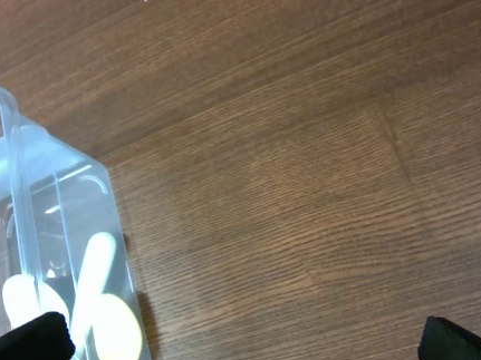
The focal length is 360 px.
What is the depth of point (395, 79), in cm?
23.5
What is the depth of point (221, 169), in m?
0.257
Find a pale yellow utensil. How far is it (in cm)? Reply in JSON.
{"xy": [115, 323], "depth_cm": 24.3}
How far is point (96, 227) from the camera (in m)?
0.274
